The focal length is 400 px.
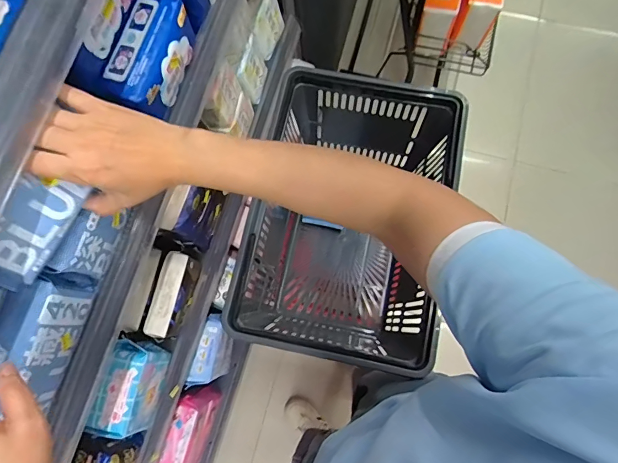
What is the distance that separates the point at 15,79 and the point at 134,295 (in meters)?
0.485

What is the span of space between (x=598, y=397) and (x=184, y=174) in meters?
0.317

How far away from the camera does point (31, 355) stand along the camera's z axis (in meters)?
0.387

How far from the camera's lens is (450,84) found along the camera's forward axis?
58.60 inches

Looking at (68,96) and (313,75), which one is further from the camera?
(313,75)

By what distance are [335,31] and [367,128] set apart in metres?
0.800

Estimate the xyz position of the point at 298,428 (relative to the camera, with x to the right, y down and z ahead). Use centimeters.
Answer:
(-3.0, 55.5, 113.2)

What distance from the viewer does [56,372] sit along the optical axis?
1.408ft

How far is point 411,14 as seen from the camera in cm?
111.3

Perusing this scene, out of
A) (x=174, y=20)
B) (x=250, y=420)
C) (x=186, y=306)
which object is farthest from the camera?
(x=250, y=420)

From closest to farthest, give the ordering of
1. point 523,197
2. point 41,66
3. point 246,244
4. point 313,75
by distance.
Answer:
1. point 41,66
2. point 246,244
3. point 313,75
4. point 523,197

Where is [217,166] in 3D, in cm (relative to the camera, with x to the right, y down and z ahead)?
(-7.8, -5.6, 34.3)

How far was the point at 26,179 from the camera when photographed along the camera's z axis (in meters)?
0.334

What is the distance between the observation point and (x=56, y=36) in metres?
0.309

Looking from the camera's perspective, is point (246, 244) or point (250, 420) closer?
point (246, 244)

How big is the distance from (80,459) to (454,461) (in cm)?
64.4

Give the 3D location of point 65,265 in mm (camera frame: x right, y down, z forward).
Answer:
(-242, 34, 400)

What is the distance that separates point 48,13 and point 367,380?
701 mm

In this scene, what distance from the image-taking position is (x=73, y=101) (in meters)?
0.328

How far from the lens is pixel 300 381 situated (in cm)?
118.8

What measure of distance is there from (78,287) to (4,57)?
25.9 cm

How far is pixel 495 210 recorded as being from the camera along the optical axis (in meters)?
1.736
